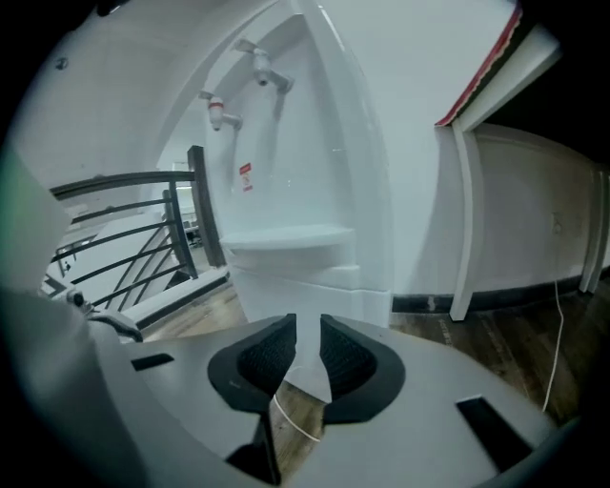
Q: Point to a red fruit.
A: I don't see the red fruit anywhere in the frame.
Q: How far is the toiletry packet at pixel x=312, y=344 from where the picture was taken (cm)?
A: I can't tell, because I don't see any toiletry packet.
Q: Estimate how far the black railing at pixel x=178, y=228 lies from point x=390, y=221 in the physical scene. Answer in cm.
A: 133.9 cm.
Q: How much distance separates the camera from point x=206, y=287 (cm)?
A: 99.5 cm.
